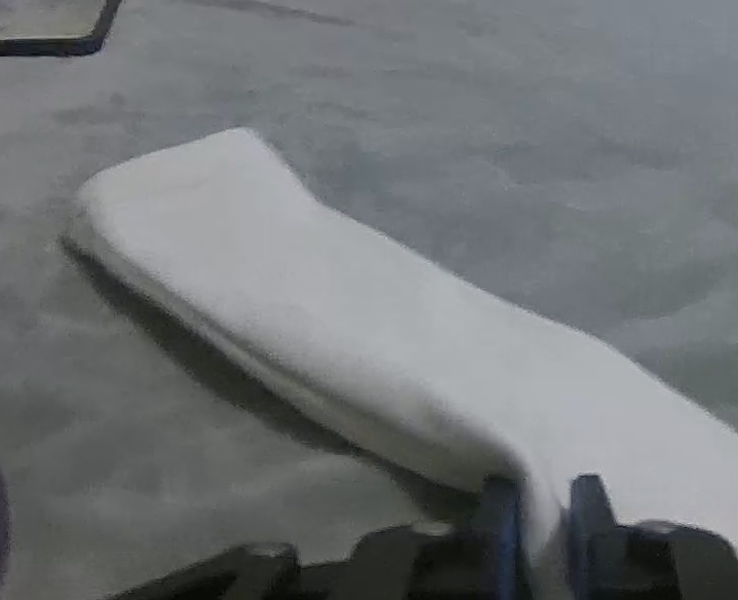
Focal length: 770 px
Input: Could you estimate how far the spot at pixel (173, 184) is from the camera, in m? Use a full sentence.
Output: The spot at pixel (173, 184) has a depth from the camera of 0.216 m.
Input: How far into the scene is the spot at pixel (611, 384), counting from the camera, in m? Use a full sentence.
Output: The picture puts the spot at pixel (611, 384) at a depth of 0.183 m.
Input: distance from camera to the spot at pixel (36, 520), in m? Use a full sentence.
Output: The spot at pixel (36, 520) sits 0.143 m from the camera.
